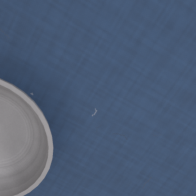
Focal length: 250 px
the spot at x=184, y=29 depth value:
15.7 centimetres
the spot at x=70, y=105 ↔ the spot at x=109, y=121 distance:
3.0 centimetres
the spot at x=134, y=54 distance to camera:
16.3 centimetres
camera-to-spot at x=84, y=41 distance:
16.0 centimetres
